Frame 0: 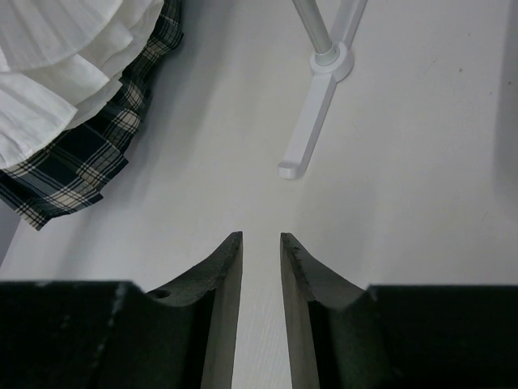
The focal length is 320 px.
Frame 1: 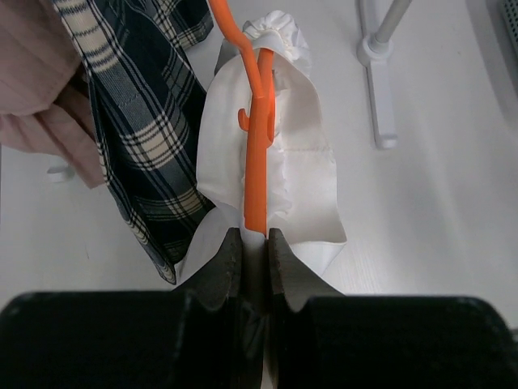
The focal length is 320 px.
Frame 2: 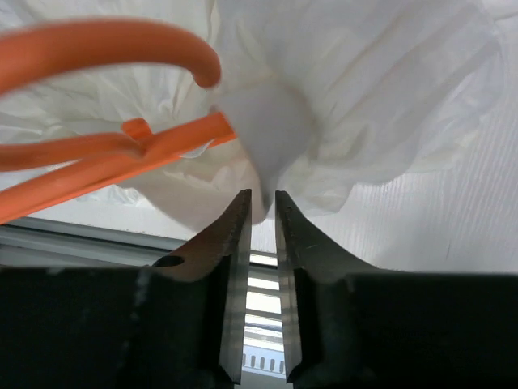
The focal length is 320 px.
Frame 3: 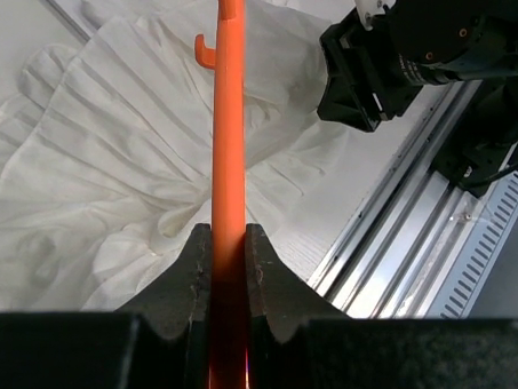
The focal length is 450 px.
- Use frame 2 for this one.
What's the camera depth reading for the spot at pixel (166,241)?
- 33.7 cm
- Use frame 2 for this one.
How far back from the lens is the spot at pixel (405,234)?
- 29.6 cm
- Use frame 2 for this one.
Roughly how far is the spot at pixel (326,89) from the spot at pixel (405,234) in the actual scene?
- 15.9 cm
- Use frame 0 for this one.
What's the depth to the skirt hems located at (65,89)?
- 35.6 cm
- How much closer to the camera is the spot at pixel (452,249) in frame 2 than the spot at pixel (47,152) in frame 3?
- 15.2 cm
